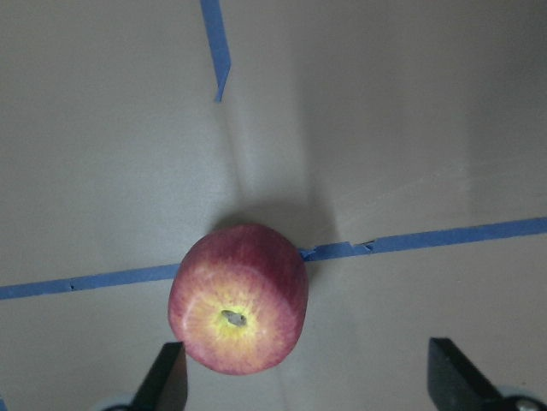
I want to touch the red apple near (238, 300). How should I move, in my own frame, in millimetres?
29 mm to the left, then 9 mm up, then 30 mm forward
